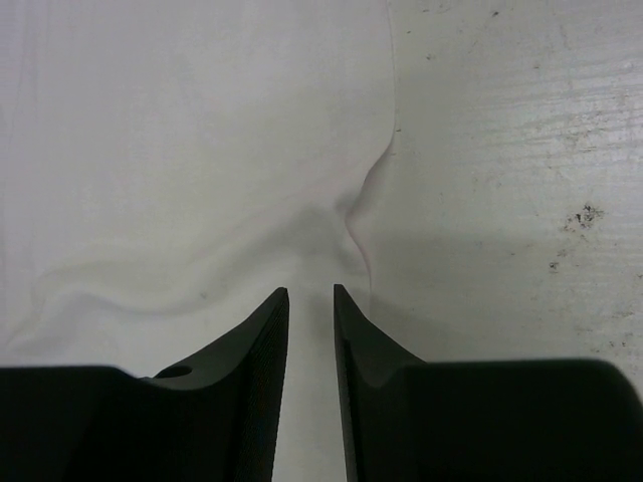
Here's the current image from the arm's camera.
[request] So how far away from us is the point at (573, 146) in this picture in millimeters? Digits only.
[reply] 126
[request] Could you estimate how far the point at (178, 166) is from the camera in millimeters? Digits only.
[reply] 210
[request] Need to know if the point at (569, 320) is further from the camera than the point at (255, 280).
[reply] No
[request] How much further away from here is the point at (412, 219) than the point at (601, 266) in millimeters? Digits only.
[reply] 28
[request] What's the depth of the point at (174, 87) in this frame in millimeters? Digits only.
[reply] 208
